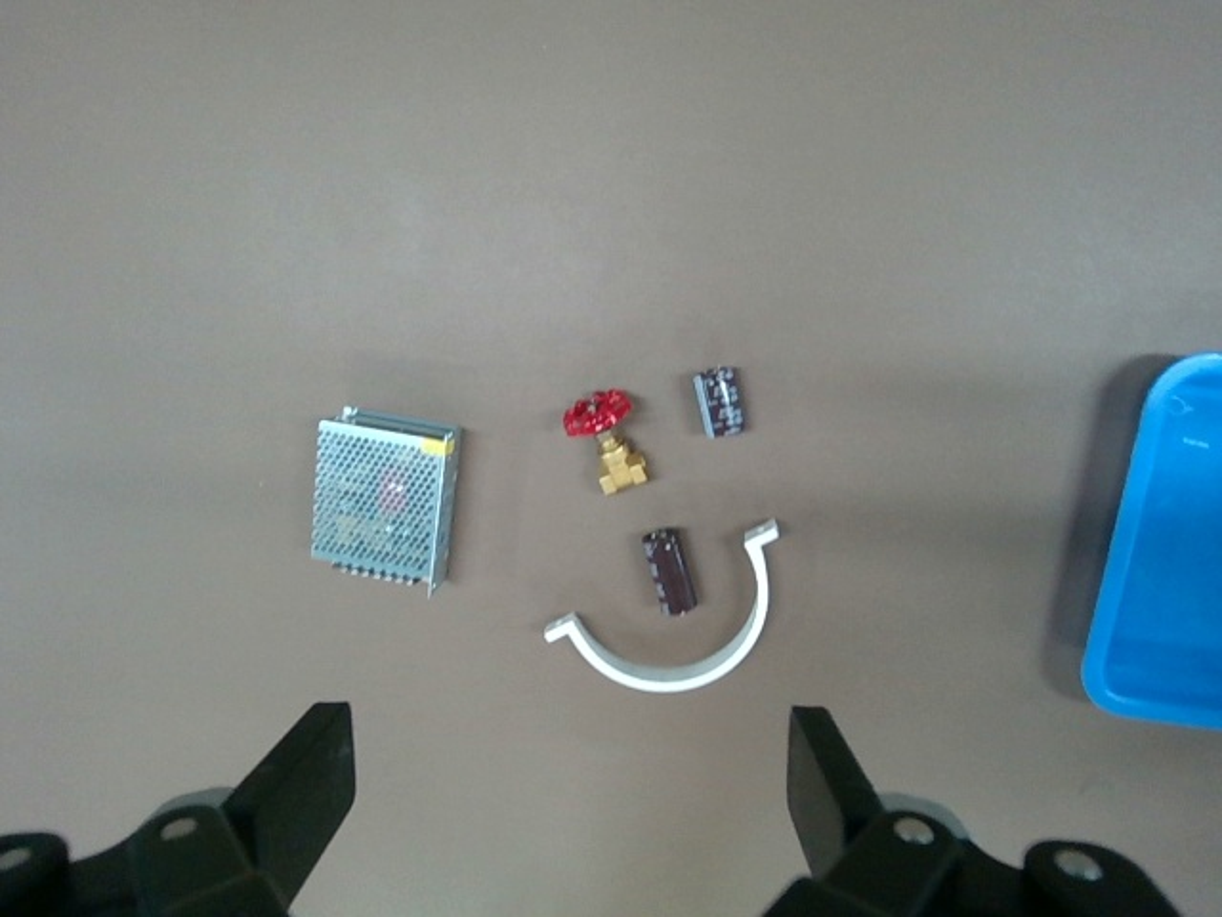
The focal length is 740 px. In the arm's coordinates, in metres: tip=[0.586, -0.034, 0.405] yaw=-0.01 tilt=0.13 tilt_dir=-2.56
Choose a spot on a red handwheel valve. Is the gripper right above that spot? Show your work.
Red handwheel valve: at (596, 415)
Spot straight below the gripper: (661, 462)
Gap right in the picture ≈ -0.043 m
Gap up in the picture ≈ 0.041 m
Picture right, in the arm's axes = (cos(yaw), sin(yaw)) = (cos(-0.01), sin(-0.01)) = (1.000, -0.010)
Picture up, in the arm's axes = (-sin(yaw), cos(yaw)) = (0.010, 1.000)
Move = gap right × picture right + gap up × picture up = -0.043 × (1.000, -0.010) + 0.041 × (0.010, 1.000) = (-0.043, 0.041) m
Goal = tip + move = (0.586, -0.034) + (-0.043, 0.041) = (0.543, 0.007) m
Distance to move = √((-0.043)² + 0.041²) = 0.059 m
Lined up (within 0.02 m)? 0.059 ≥ 0.02, so no
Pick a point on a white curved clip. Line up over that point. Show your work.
White curved clip: at (655, 679)
Spot straight below the gripper: (661, 462)
Gap right in the picture ≈ -0.006 m
Gap up in the picture ≈ -0.173 m
Picture right, in the arm's axes = (cos(yaw), sin(yaw)) = (cos(-0.01), sin(-0.01)) = (1.000, -0.010)
Picture up, in the arm's axes = (-sin(yaw), cos(yaw)) = (0.010, 1.000)
Move = gap right × picture right + gap up × picture up = -0.006 × (1.000, -0.010) + (-0.173) × (0.010, 1.000) = (-0.008, -0.173) m
Goal = tip + move = (0.586, -0.034) + (-0.008, -0.173) = (0.578, -0.207) m
Distance to move = √((-0.008)² + (-0.173)²) = 0.173 m
Lined up to begin with (within 0.02 m)? 0.173 ≥ 0.02, so no
